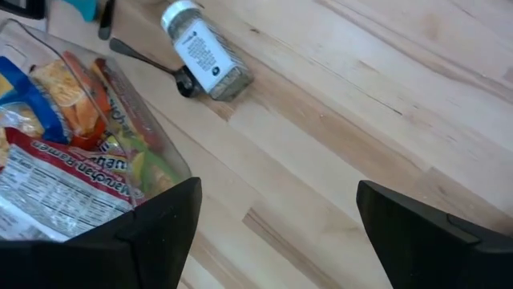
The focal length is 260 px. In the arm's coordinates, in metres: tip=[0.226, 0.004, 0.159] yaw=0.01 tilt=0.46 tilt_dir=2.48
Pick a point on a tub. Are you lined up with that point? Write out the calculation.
Tub: at (157, 152)
Going straight down, the gripper lands at: (328, 152)
Gap right in the picture ≈ -0.203 m
Gap up in the picture ≈ -0.008 m
Picture right, in the arm's axes = (cos(yaw), sin(yaw)) = (cos(0.01), sin(0.01)) = (1.000, 0.010)
Picture up, in the arm's axes = (-sin(yaw), cos(yaw)) = (-0.010, 1.000)
Move = gap right × picture right + gap up × picture up = -0.203 × (1.000, 0.010) + (-0.008) × (-0.010, 1.000) = (-0.203, -0.010) m
Goal = tip + move = (0.226, 0.004) + (-0.203, -0.010) = (0.023, -0.006) m
Distance to move = √((-0.203)² + (-0.010)²) = 0.203 m
Lined up (within 0.02 m)? 0.203 ≥ 0.02, so no
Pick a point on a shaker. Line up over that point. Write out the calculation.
Shaker: at (204, 52)
Going straight down, the gripper lands at: (328, 152)
Gap right in the picture ≈ -0.118 m
Gap up in the picture ≈ 0.099 m
Picture right, in the arm's axes = (cos(yaw), sin(yaw)) = (cos(0.01), sin(0.01)) = (1.000, 0.010)
Picture up, in the arm's axes = (-sin(yaw), cos(yaw)) = (-0.010, 1.000)
Move = gap right × picture right + gap up × picture up = -0.118 × (1.000, 0.010) + 0.099 × (-0.010, 1.000) = (-0.119, 0.098) m
Goal = tip + move = (0.226, 0.004) + (-0.119, 0.098) = (0.107, 0.102) m
Distance to move = √((-0.119)² + 0.098²) = 0.154 m
Lined up already (within 0.02 m)? 0.154 ≥ 0.02, so no
